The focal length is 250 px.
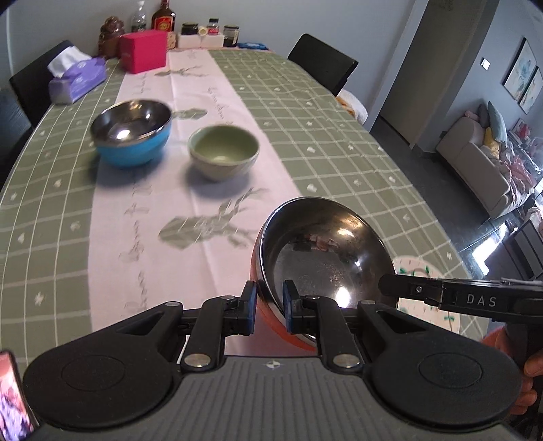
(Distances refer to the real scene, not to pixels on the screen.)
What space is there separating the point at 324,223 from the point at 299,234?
0.98 inches

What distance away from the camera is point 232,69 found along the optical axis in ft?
2.22

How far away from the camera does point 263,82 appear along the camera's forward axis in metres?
0.64

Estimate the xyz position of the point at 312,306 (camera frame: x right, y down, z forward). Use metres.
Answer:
(0.016, 0.032, 0.098)

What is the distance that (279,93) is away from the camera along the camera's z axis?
1.988ft

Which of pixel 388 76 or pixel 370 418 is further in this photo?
pixel 388 76

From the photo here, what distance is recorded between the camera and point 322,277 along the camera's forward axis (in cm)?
18.5

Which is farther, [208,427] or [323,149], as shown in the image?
[323,149]

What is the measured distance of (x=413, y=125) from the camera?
2246 millimetres

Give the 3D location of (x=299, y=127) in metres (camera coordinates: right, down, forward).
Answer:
(0.058, -0.210, 0.506)

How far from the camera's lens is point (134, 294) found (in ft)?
0.76

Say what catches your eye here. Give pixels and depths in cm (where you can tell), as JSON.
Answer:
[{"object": "blue steel-lined bowl", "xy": [130, 132], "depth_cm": 33.0}, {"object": "purple tissue box", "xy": [76, 79]}, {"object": "green ceramic bowl", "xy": [223, 151], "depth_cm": 37.3}, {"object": "pink box", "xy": [144, 51], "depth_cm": 53.3}]

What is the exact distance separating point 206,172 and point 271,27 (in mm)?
1038

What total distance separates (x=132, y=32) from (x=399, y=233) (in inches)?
44.58

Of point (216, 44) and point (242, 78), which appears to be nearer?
point (242, 78)

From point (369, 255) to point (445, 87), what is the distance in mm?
2586

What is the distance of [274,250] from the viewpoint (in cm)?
18.0

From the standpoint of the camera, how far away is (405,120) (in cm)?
233.1
